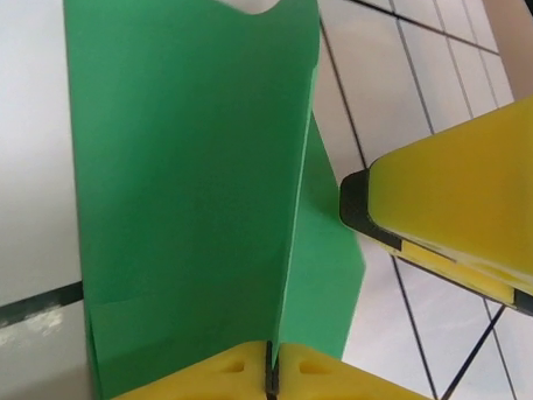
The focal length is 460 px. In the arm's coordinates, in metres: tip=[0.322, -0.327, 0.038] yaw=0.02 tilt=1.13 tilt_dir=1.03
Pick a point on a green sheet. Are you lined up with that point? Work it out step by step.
Green sheet: pixel (215, 244)
Going straight down, the gripper lands at: (184, 370)
Offset right in the image: about 0.007 m
Offset up in the image: about 0.034 m
Image right, in the arm's axes = (cos(yaw), sin(yaw)) = (cos(0.02), sin(0.02)) = (1.000, 0.020)
Image up, in the arm's axes = (-sin(yaw), cos(yaw)) = (-0.020, 1.000)
Move = offset right * image right + offset up * image up = 0.007 * (1.000, 0.020) + 0.034 * (-0.020, 1.000) = (0.006, 0.034) m
Target = tip + move = (0.322, -0.327) + (0.006, 0.034) = (0.328, -0.293) m
Length of the move = sqrt(0.006^2 + 0.034^2) = 0.035 m
Lined up (within 0.02 m)? 0.035 >= 0.02, so no
